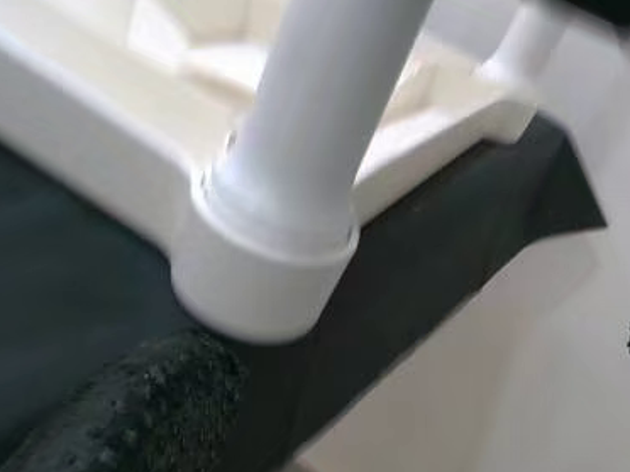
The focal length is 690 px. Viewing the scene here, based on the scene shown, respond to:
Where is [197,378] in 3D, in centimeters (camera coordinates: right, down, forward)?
(-1.5, 1.8, 8.7)

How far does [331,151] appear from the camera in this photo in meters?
0.23

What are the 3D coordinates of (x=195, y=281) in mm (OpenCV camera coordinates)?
(-42, 16, 249)

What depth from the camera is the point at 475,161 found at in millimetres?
478

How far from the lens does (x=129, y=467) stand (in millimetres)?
68

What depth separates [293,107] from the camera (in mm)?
222

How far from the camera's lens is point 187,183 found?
256 mm

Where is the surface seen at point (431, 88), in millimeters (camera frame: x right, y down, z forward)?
(86, -108, 512)

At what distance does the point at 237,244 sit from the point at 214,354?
0.14 meters

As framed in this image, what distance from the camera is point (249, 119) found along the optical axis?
0.23m

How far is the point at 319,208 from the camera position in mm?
240

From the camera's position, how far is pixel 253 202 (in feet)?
0.76

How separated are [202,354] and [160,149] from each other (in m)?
0.18

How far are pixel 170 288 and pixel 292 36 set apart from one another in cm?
10.3

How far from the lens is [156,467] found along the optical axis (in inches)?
2.88
